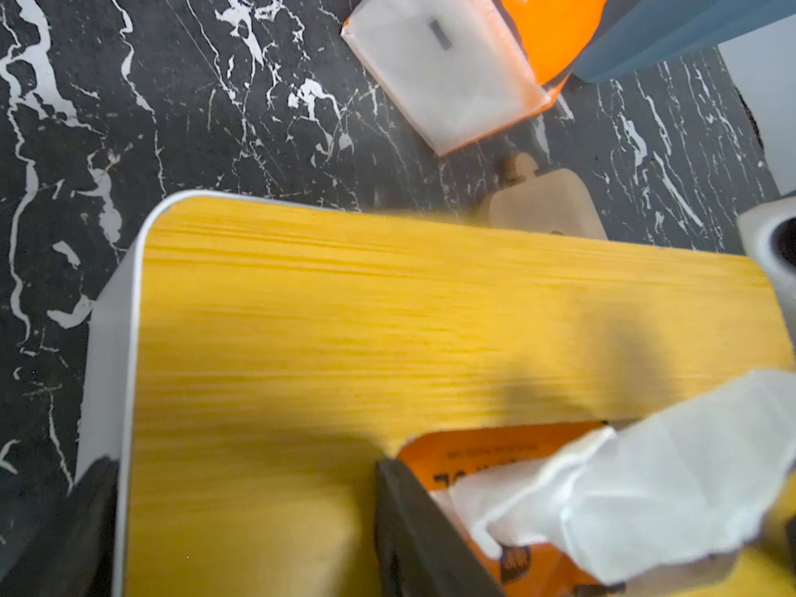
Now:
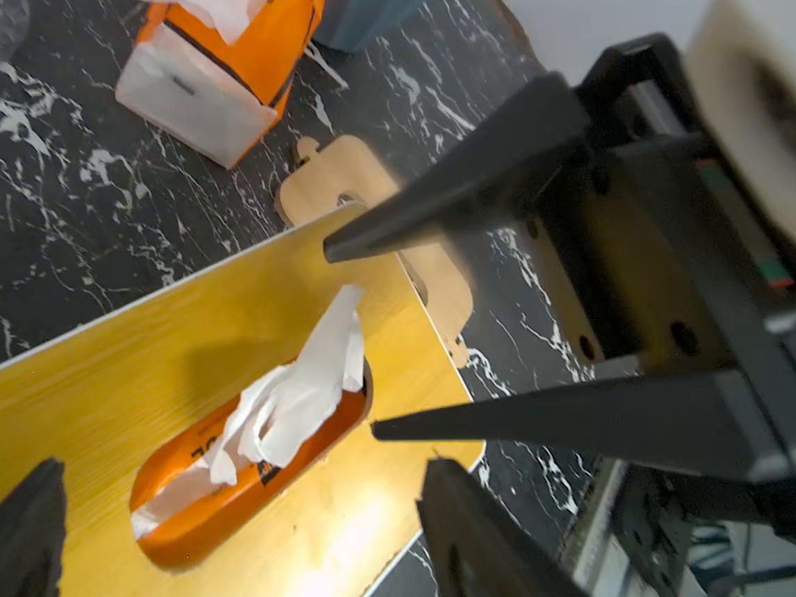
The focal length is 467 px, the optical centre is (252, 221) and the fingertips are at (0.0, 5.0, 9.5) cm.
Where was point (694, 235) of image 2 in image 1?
out of view
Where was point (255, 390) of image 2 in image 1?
[586, 445]
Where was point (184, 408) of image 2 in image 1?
[474, 397]
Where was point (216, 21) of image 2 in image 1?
out of view
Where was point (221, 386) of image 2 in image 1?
[526, 398]
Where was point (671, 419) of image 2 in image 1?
out of view
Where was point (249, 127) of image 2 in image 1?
[499, 109]
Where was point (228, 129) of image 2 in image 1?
[469, 104]
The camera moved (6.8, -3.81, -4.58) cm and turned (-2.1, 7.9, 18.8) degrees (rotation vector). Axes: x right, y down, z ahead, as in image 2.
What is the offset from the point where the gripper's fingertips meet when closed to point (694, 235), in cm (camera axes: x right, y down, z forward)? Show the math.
In image 1: out of view, so can't triangulate
Depth by eye ≈ 11.4 cm
Right of the camera = (x - centre x) × depth / focal length = (694 - 252) × 11.4 / 467 = 10.8 cm
Down from the camera = (y - centre y) × depth / focal length = (235 - 221) × 11.4 / 467 = 0.3 cm
From the fingertips = (right, down, depth) - fingertips = (10.8, 0.3, 11.4) - (0.0, 5.0, 9.5) = (10.8, -4.7, 1.9) cm
Between the fingers? no
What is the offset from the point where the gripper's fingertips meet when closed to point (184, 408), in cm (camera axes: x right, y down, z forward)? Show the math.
In image 1: (474, 397)
Lens distortion: small
Without the rotation = (474, 397) rotated by (2.1, -7.9, -18.8) degrees = (437, 303)
Disparity in x = 437 - 184 = 253 px
Pixels from centre = 437 - 252 = 185 px
Depth = (focal length × move right - pixels from centre × move ahead) / disparity = (467 × 6.8 - 185 × (-4.58)) / 253 = (3175.6 - (-847.3)) / 253 = 4022.9 / 253 = 15.9 cm
Right of the camera ≈ -2.3 cm
Down from the camera ≈ 6.0 cm
From the fingertips = (right, down, depth) - fingertips = (-2.3, 6.0, 15.9) - (0.0, 5.0, 9.5) = (-2.3, 1.0, 6.4) cm
Between the fingers? no
